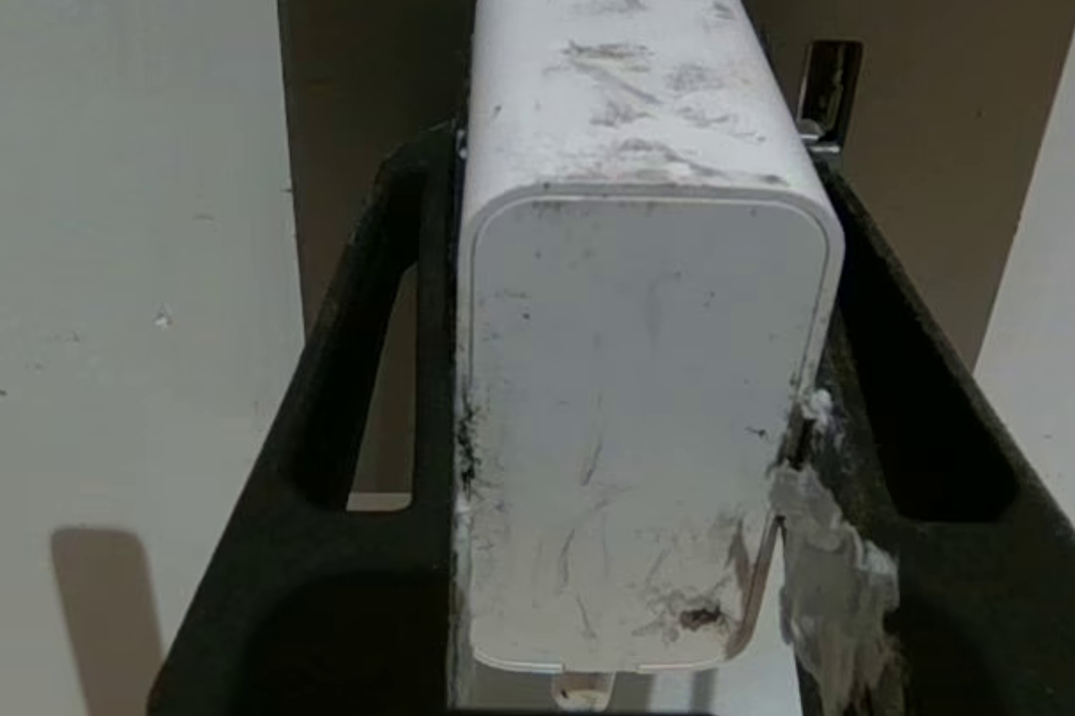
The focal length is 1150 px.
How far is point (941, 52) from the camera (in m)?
0.129
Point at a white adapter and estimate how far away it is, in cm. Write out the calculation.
Location: (646, 345)
Edge pixels: (457, 315), (828, 325)
Size in pixels = sqrt((828 - 457)**2 + (325 - 315)**2) = 371 px
Real size ~ 3.0 cm
Depth = focal length * real size / size in pixels = 1150 * 3.0 / 371 = 9.3 cm
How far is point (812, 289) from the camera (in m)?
0.091
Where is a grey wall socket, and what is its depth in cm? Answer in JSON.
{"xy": [964, 27], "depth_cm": 12.8}
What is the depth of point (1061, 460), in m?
0.171
